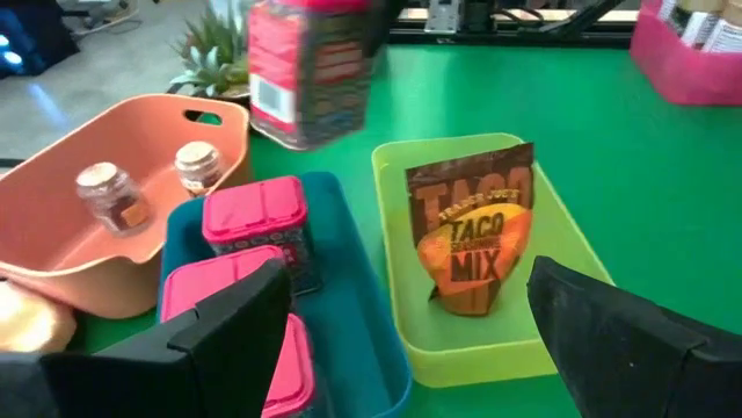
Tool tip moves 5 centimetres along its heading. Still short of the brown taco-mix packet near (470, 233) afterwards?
yes
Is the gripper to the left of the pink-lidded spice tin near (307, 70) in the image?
no
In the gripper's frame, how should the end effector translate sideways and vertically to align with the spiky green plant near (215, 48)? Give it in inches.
left by 7.1 inches, up by 3.3 inches
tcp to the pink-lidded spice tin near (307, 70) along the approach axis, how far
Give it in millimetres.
around 106 millimetres
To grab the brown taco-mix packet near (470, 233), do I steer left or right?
right
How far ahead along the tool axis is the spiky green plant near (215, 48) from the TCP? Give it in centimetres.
around 33.3 centimetres
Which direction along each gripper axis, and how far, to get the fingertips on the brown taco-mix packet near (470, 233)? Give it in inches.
right by 1.9 inches, down by 1.3 inches, forward by 4.4 inches
